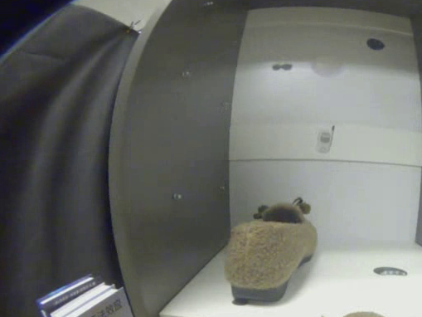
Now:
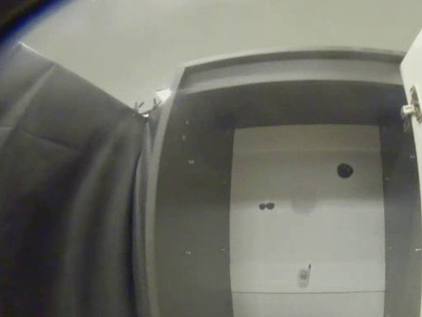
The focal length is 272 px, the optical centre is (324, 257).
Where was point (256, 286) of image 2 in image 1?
[262, 152]
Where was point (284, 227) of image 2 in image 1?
[302, 89]
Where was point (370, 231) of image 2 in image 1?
[404, 101]
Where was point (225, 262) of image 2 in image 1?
[224, 123]
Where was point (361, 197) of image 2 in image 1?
[394, 67]
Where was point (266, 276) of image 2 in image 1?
[276, 144]
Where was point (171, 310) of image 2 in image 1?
[146, 130]
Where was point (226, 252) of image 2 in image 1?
[227, 114]
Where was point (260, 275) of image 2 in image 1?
[268, 143]
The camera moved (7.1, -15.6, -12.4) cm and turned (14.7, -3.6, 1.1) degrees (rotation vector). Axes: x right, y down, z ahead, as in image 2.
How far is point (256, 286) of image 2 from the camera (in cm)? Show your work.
In image 1: (262, 152)
Lens distortion: too large to triangulate
Depth: about 59.7 cm
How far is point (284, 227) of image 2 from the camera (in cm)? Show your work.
In image 1: (302, 89)
Lens distortion: too large to triangulate
Depth: about 59.4 cm
